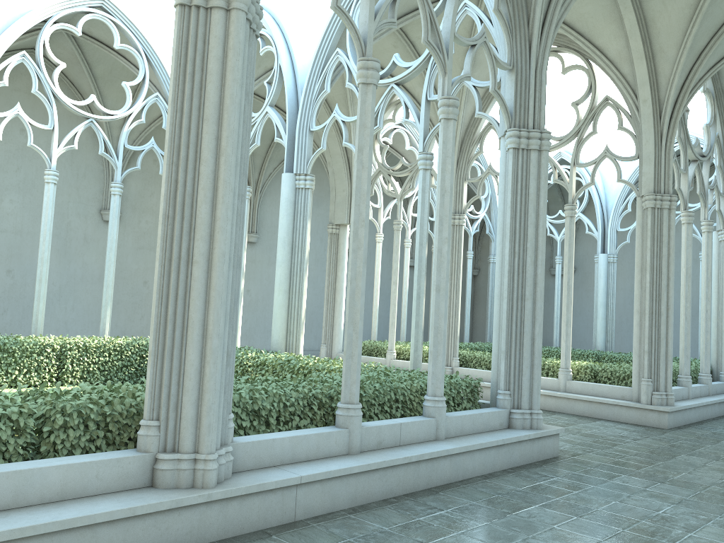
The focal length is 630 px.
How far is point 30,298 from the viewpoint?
51.1ft

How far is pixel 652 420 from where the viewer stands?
1075 cm

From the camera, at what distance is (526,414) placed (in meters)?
7.62

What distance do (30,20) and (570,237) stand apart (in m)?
11.1

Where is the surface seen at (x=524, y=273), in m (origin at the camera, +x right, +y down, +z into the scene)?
(2.02, 0.02, 7.79)

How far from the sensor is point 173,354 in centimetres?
445

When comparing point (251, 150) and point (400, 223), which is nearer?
point (251, 150)

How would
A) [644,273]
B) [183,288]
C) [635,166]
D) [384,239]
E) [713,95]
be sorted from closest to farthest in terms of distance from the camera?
[183,288]
[644,273]
[713,95]
[635,166]
[384,239]

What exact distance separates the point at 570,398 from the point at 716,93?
25.5 ft

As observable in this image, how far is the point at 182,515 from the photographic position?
4.18 metres

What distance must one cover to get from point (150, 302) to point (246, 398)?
13.3 meters

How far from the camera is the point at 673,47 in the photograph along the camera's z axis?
10774 mm

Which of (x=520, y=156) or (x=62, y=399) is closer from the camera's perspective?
(x=62, y=399)

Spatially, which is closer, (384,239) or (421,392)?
(421,392)

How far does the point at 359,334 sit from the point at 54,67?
14.0 meters

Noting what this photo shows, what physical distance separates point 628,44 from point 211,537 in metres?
10.7

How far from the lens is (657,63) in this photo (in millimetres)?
11058

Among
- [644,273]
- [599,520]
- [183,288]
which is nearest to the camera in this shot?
[183,288]

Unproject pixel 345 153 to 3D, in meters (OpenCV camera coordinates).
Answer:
(-0.44, -3.17, 16.79)

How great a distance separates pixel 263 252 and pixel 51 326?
6891 mm

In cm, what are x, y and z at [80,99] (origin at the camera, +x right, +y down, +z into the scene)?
(-738, -452, 1646)

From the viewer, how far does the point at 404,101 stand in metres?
9.59

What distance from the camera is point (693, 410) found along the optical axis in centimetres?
1150
